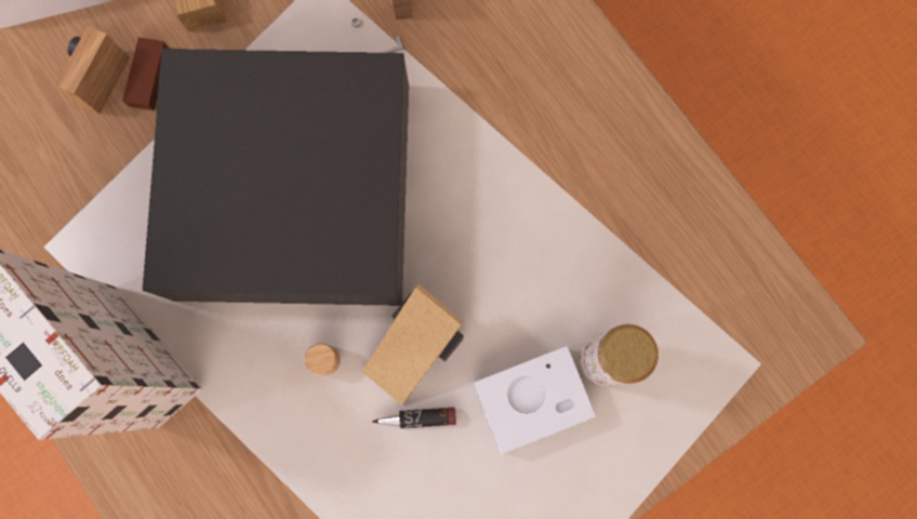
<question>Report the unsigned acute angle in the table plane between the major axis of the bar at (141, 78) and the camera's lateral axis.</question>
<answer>roughly 80 deg</answer>
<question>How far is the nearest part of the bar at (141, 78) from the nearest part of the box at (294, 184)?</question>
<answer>roughly 0.032 m</answer>
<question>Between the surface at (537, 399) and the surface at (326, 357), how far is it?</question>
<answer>roughly 0.217 m</answer>
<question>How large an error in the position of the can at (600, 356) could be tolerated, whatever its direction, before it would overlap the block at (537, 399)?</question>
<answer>roughly 0.009 m</answer>
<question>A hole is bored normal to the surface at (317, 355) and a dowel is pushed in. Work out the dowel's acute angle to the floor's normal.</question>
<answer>roughly 0 deg</answer>
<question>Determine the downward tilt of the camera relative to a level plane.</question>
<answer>roughly 81 deg</answer>
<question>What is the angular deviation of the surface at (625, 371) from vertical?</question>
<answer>roughly 89 deg</answer>
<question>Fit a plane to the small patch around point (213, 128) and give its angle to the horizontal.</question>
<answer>roughly 0 deg</answer>
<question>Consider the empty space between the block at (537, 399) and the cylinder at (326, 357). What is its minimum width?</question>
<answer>roughly 0.140 m</answer>
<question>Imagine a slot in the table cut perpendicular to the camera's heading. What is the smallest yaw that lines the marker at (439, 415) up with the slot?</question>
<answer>roughly 4 deg</answer>
